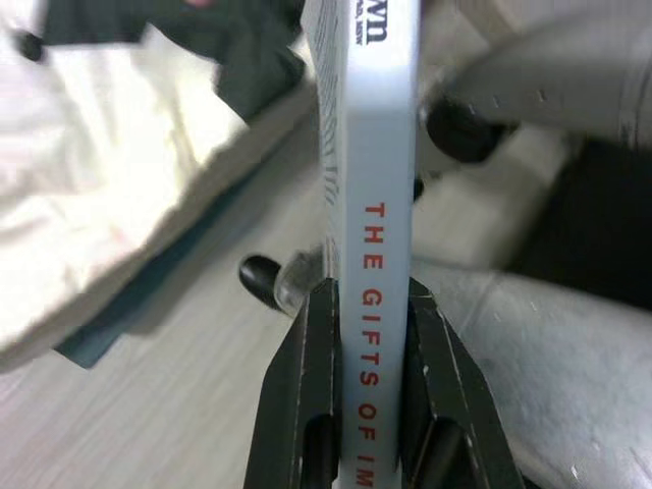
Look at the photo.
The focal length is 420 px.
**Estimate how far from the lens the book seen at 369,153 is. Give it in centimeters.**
around 7 cm

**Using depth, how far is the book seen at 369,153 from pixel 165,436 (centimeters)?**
around 66 cm

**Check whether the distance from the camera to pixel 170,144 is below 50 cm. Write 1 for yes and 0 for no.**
1

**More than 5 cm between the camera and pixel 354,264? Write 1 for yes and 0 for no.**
1

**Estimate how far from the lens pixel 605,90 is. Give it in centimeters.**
around 25 cm

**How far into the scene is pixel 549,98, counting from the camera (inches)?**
around 11 in

